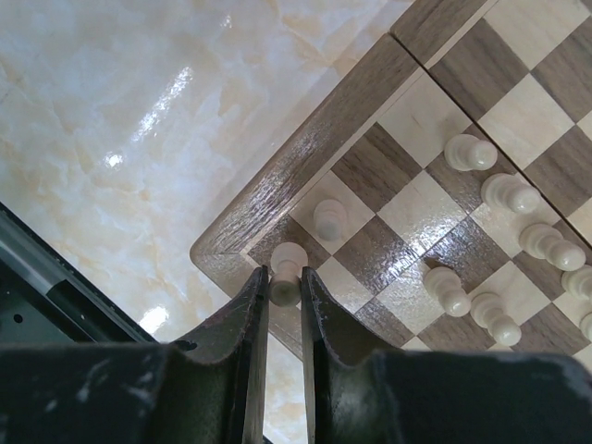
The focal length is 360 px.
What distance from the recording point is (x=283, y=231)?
0.590ft

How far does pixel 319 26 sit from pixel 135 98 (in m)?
0.105

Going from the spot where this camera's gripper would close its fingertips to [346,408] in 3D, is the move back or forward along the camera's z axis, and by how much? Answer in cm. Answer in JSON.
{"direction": "back", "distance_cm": 9.6}

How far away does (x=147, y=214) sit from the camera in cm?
21.2

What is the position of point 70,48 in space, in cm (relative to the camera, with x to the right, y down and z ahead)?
(-12.1, -9.5, 19.2)

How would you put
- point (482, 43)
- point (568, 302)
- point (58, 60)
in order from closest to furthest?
point (482, 43) → point (568, 302) → point (58, 60)

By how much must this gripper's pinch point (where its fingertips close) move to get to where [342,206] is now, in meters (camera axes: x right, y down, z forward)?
(0.026, -0.029, 0.023)

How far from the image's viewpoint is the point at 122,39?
0.620 ft

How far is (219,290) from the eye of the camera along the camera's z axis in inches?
8.63

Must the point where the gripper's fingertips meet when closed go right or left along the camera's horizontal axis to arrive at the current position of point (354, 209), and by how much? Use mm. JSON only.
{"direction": "right", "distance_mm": 32}

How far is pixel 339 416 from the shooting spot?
2.22 inches

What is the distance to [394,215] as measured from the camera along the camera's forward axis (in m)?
0.172

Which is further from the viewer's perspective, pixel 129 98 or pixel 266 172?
pixel 129 98

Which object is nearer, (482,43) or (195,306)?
(482,43)

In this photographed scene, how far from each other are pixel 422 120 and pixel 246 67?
9.3 cm

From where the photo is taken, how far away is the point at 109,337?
0.772 feet

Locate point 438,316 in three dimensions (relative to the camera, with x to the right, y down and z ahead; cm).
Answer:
(7.2, 4.6, 18.3)

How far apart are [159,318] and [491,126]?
0.697 ft

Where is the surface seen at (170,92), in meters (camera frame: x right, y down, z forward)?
(-0.067, -0.071, 0.193)

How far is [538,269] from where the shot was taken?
172mm

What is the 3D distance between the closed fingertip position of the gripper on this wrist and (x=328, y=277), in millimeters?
41

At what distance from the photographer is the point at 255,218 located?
180 millimetres

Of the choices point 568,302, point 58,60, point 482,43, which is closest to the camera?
point 482,43

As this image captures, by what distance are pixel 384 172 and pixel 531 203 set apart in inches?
2.36

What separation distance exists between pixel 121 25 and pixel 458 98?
172mm

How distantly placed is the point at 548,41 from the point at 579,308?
12.4 centimetres

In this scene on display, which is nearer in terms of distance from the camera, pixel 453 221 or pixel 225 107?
pixel 453 221
